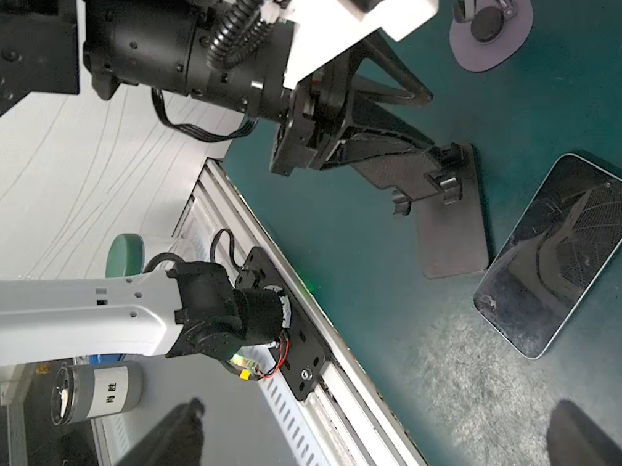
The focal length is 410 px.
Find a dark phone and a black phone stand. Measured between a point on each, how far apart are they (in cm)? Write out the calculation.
Dark phone: at (561, 255), depth ≈ 32.3 cm
Black phone stand: at (453, 228), depth ≈ 39.4 cm
Difference across the image ≈ 7.1 cm
Depth difference = 39.4 - 32.3 = 7.1 cm
Distance = √(difference across the image² + depth difference²) = √(7.1² + 7.1²) = 10.0 cm
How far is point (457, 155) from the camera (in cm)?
39.2
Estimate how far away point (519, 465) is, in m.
0.32
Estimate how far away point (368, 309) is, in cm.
44.2
